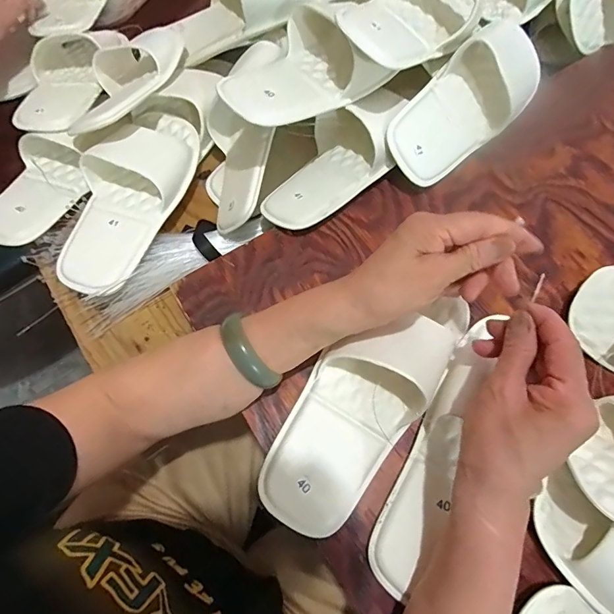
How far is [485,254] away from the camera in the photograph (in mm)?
277

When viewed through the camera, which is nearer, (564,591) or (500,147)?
(564,591)

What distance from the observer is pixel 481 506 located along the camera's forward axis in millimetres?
244

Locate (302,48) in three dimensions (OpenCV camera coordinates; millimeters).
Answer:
(-5, -272, 430)

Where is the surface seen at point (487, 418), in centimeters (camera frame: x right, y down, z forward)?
(10.8, 6.7, 24.5)

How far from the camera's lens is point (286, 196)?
1.393 ft

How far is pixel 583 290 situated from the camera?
0.371 meters

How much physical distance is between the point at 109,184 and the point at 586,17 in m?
0.602

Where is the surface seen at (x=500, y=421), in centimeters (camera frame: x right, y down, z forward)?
(11.3, 6.7, 24.0)

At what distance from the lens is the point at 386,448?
330 millimetres

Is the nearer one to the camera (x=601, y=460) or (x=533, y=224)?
(x=601, y=460)

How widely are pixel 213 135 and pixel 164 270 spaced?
17.2 centimetres

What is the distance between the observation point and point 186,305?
1.258 ft

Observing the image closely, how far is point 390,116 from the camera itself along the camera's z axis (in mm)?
411

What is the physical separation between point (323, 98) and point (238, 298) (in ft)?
0.683

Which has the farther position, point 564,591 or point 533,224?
point 533,224

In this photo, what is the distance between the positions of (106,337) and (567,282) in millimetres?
461

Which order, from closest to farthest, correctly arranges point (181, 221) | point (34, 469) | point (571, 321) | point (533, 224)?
point (34, 469)
point (571, 321)
point (533, 224)
point (181, 221)

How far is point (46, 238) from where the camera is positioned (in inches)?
17.31

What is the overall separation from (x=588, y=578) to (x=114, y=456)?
13.83 inches

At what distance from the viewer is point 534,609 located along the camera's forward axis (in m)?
0.283

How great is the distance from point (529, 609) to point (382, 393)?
17.5 cm

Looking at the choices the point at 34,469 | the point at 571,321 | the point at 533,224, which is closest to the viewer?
the point at 34,469
